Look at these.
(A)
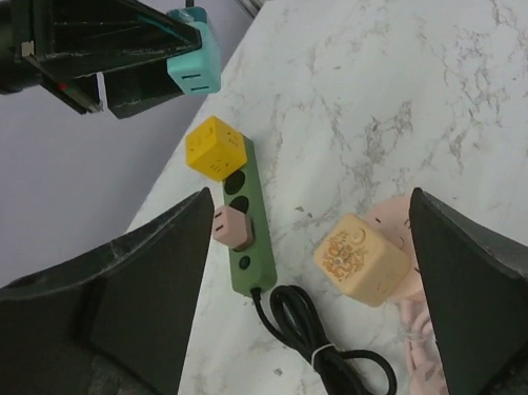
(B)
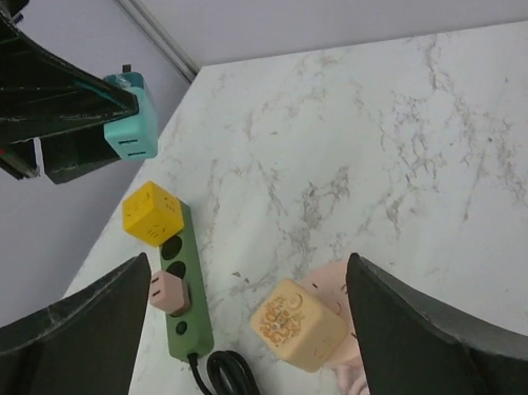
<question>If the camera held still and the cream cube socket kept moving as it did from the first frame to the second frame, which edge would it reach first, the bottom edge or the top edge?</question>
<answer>the bottom edge</answer>
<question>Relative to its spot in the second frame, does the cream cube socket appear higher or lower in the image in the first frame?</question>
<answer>higher</answer>
